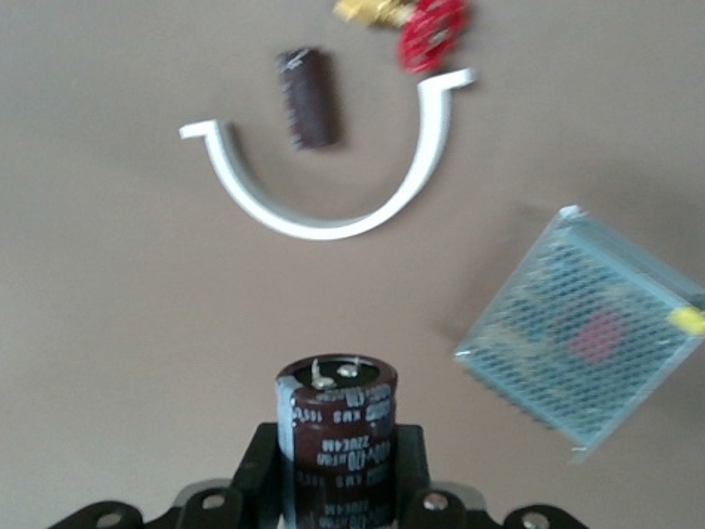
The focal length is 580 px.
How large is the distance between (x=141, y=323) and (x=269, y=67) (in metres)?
0.242

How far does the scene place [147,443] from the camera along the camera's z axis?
53.2 centimetres

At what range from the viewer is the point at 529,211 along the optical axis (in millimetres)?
363

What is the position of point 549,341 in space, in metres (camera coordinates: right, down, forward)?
(0.121, 0.047, 0.349)

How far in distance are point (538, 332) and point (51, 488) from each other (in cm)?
52.1

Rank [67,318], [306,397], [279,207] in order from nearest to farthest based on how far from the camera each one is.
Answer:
[306,397] → [279,207] → [67,318]

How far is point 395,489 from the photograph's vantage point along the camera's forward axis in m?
0.141

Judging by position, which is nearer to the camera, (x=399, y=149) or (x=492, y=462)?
(x=399, y=149)

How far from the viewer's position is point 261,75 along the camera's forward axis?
1.290ft

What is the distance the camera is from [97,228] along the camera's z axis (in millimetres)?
476

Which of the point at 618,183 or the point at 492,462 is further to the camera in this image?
the point at 492,462

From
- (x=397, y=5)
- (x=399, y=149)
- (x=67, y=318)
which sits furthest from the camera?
(x=67, y=318)

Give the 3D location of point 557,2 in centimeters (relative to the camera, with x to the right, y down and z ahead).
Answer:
(11.8, -15.0, 32.3)

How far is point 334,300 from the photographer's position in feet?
1.399

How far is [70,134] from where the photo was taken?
45.7 centimetres

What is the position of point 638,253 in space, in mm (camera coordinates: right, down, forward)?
(177, -7, 347)

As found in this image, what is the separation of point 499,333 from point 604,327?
0.062 m

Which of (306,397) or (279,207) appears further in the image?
(279,207)

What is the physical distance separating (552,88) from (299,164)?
0.174 metres

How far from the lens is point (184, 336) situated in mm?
481

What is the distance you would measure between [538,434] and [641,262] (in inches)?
5.70

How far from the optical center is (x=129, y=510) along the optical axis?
0.116m

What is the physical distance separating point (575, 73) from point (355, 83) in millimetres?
136
